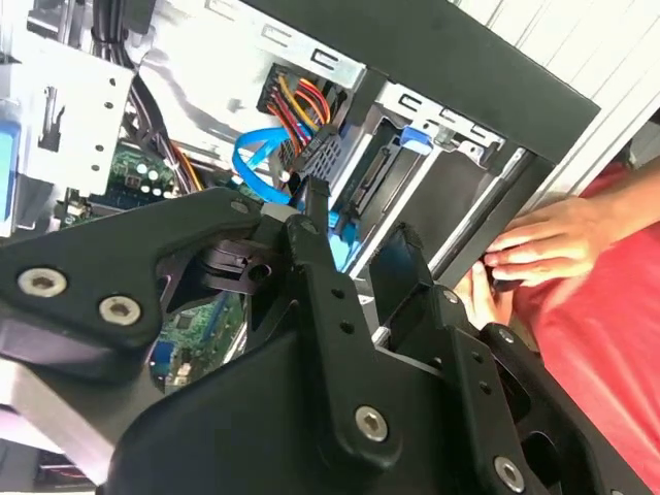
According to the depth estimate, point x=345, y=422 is 6.1 centimeters from the camera.
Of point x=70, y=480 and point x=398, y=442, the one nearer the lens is point x=398, y=442.
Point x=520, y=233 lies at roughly 47.6 centimeters from the camera.
